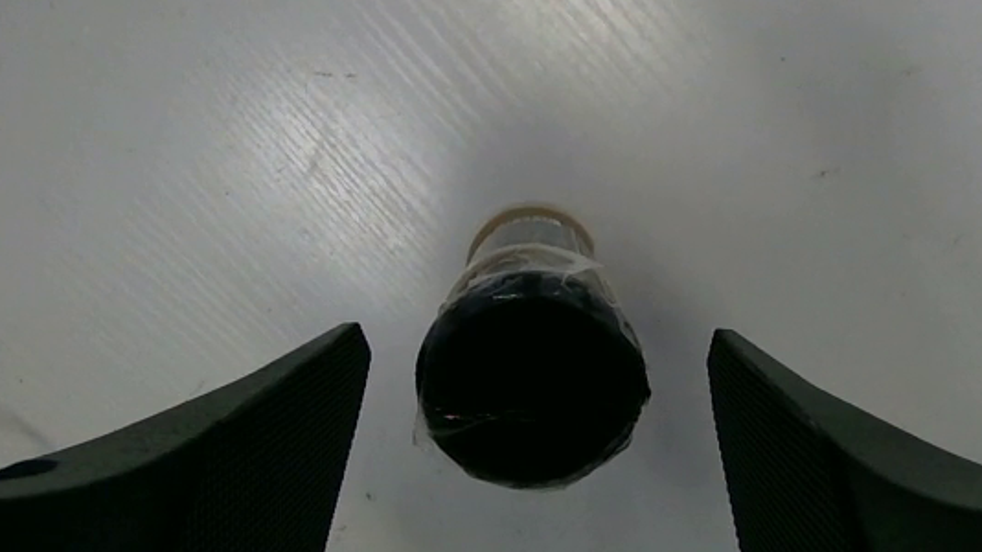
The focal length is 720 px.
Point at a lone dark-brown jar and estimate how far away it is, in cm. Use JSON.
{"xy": [530, 400], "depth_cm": 12.1}
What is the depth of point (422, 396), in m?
0.123
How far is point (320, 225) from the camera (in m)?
0.219
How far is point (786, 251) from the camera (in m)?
0.223
